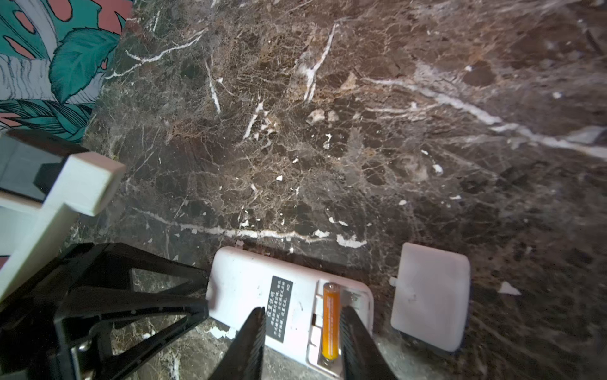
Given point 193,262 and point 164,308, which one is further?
point 193,262

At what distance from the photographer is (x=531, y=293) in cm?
10.7

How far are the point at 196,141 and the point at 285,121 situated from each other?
12.2 cm

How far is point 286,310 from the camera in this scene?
145mm

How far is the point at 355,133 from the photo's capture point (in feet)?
0.54

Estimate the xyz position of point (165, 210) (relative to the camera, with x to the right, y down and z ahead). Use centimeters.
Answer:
(-16.3, 1.4, 25.6)

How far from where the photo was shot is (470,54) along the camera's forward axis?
0.458 feet

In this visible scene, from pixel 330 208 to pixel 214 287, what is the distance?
0.371 ft

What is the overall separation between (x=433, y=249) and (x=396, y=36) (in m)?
0.15

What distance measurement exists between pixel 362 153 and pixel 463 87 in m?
0.07

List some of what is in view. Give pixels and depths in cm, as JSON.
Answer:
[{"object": "white battery cover", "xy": [430, 296], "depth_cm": 12.2}]

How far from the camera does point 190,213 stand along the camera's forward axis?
9.19 inches

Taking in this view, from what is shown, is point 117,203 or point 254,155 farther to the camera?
point 117,203

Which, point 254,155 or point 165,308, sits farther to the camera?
point 254,155

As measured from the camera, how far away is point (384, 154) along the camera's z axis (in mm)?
153

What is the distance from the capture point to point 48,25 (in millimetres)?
391

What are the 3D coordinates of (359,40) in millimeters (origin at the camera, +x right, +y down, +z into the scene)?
(49, -124, 179)

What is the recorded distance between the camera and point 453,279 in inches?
4.64
